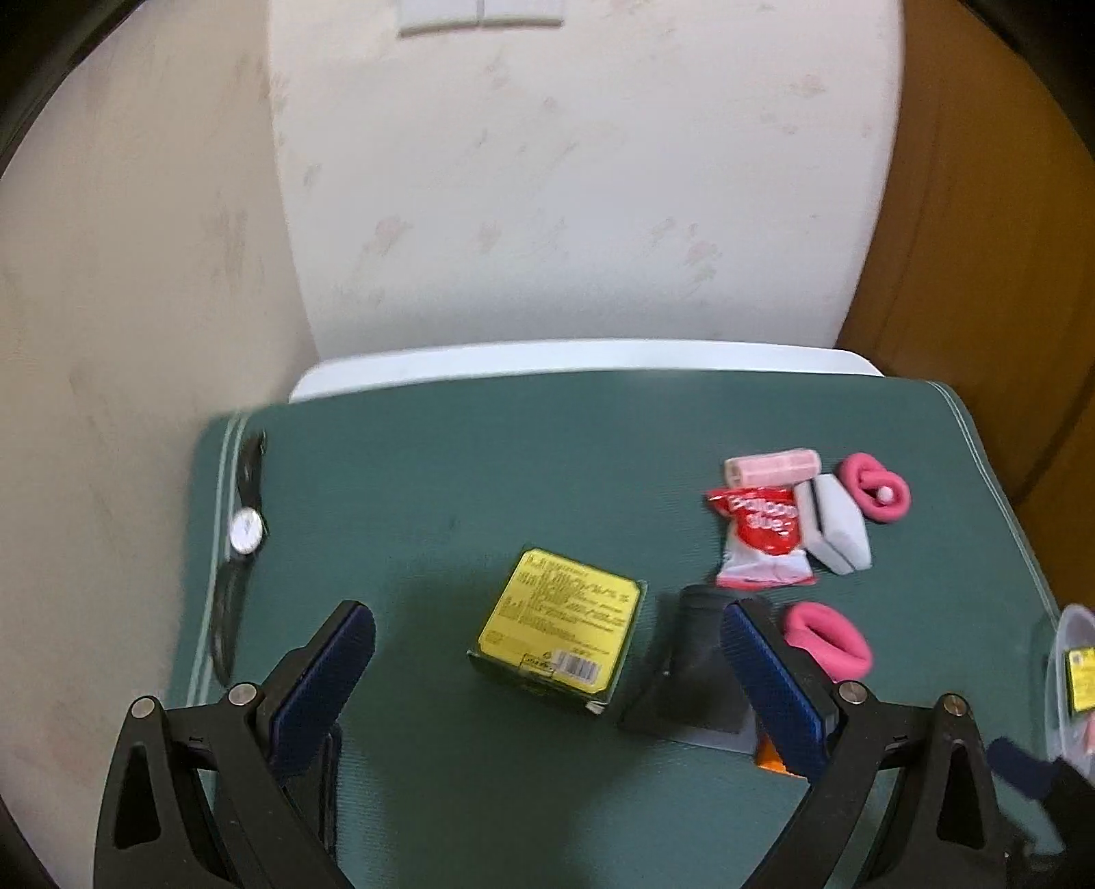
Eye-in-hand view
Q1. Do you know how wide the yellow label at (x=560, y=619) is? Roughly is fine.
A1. about 0.06 metres

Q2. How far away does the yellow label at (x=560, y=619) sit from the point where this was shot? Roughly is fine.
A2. about 0.18 metres

